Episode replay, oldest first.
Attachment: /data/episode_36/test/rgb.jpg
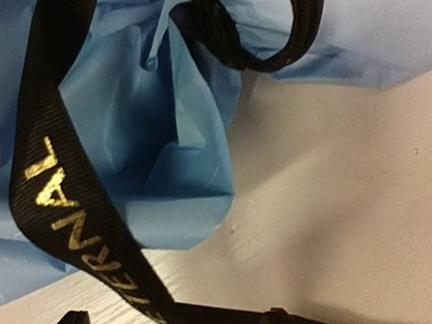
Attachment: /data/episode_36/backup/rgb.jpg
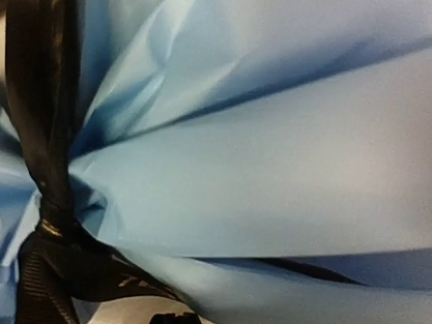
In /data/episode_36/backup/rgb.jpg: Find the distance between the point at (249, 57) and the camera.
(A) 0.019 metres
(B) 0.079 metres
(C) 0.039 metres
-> (B)
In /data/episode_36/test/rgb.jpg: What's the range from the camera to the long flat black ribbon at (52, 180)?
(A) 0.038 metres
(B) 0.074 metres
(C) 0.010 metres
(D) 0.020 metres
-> (B)
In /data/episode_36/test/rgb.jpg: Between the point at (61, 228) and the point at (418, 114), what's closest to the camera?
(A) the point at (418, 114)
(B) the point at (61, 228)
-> (B)
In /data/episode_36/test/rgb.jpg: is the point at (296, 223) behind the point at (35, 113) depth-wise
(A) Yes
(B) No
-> (A)
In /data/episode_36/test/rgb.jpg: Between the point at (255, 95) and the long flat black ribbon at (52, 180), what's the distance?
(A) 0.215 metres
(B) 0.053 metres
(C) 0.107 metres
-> (C)
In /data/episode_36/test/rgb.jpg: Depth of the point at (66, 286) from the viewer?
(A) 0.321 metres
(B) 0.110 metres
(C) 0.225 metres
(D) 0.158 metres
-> (D)
